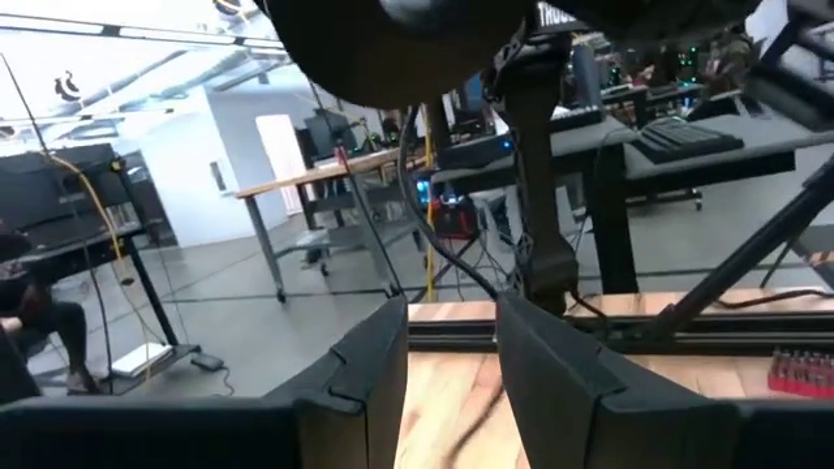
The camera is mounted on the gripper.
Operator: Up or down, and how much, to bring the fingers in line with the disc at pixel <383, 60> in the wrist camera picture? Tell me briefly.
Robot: Approximately 6.0 cm up.
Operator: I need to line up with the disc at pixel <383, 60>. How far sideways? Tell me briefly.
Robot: My estimate is 1.8 cm to the left.
